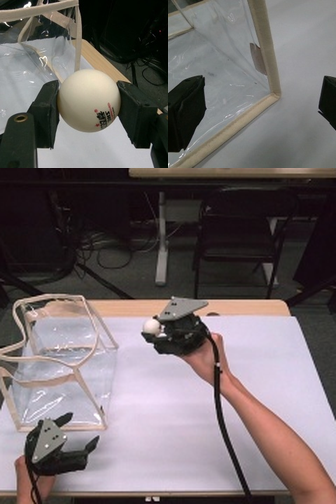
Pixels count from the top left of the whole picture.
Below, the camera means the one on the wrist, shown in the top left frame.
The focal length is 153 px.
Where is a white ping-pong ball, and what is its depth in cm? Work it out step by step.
Pixel: (88, 100)
Endpoints: (67, 78), (111, 123)
Apparent span = √((111 − 67)² + (123 − 78)²) = 63 px
Physical span ≈ 3.7 cm
Distance = focal length × physical span ÷ apparent span = 153 × 3.7 ÷ 63 = 9.0 cm
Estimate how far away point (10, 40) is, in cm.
40.1
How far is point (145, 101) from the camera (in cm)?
7.4
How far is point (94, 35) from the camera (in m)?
1.484
